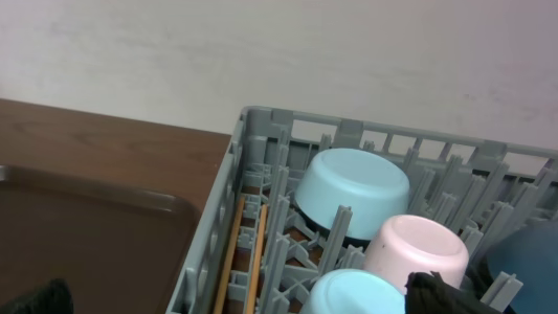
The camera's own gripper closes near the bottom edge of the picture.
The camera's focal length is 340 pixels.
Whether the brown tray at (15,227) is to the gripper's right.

no

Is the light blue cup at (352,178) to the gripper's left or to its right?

Relative to the gripper, the light blue cup at (352,178) is on the right.

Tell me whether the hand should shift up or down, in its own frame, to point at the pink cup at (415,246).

In the tool frame, pointing straight at the pink cup at (415,246) requires the gripper to move down.

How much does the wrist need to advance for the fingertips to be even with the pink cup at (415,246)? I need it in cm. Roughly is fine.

Measured along the approach axis, the fingertips are short of the pink cup at (415,246) by 11 centimeters.

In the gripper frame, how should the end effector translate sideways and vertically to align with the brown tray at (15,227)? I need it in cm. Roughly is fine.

The alignment correction needed for the brown tray at (15,227) in the tool frame is 23 centimeters left and 12 centimeters down.

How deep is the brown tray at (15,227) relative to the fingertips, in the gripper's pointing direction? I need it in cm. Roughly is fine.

The brown tray at (15,227) lies ahead of the gripper tips, along the gripper axis, by 23 centimeters.

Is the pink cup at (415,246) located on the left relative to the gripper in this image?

no

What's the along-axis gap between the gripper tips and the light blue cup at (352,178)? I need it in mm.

Along the tool axis, the light blue cup at (352,178) sits beyond the tool tip by 225 millimeters.

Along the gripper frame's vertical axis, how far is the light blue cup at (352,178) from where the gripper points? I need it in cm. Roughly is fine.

The up/down offset of the light blue cup at (352,178) from the tool axis, in the end effector's frame, is 6 centimeters down.

